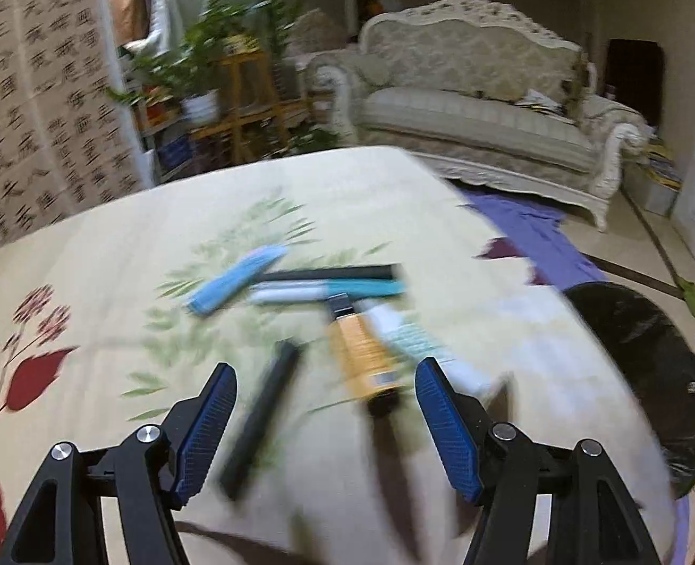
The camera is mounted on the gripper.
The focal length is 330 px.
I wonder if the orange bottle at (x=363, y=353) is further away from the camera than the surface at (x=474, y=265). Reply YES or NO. NO.
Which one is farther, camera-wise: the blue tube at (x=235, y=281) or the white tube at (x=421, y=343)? The blue tube sits farther back.
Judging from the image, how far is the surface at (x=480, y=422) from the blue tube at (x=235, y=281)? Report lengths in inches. I'd say 7.3 inches.
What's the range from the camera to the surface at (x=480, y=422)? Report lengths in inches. Maybe 3.1 inches.
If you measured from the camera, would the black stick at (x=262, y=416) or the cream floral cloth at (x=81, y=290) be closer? The closer one is the black stick.
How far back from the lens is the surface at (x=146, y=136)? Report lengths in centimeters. Close to 110.3 centimeters.
